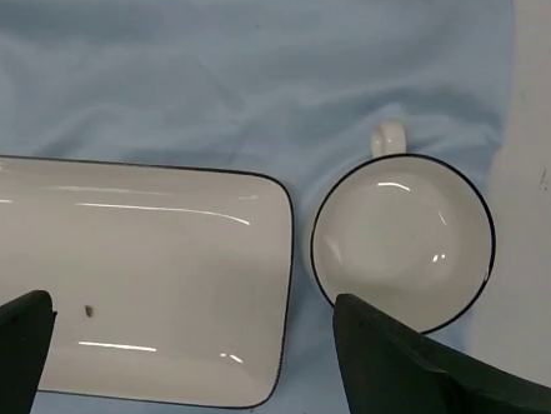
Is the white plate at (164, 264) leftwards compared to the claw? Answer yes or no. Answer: yes
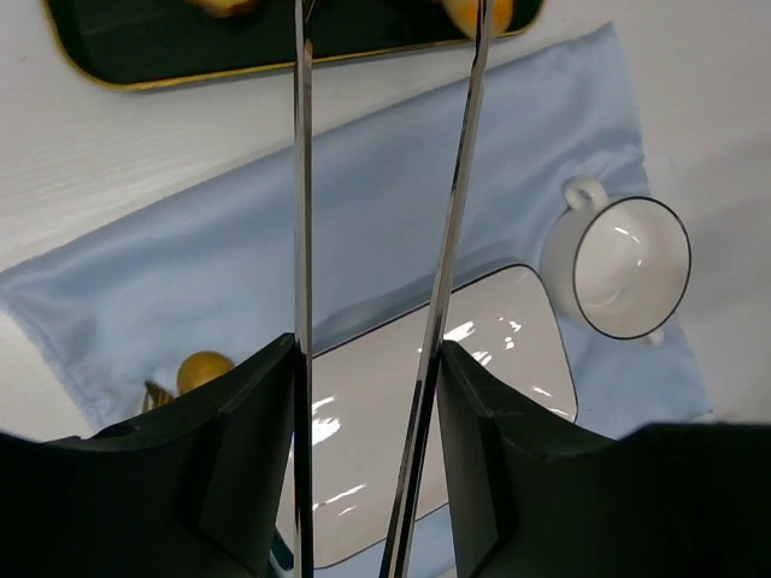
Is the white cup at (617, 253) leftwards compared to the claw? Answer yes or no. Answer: no
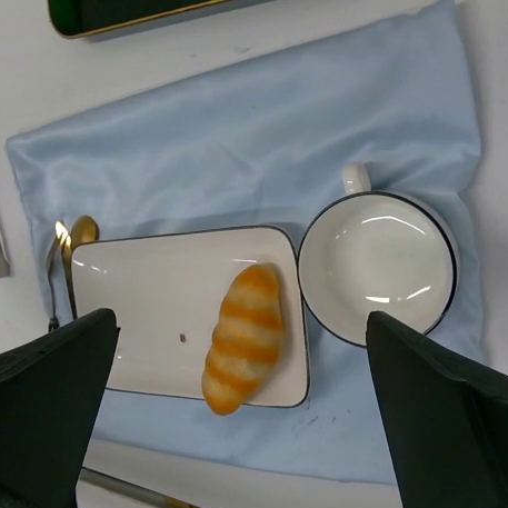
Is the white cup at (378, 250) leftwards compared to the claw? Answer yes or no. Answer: no
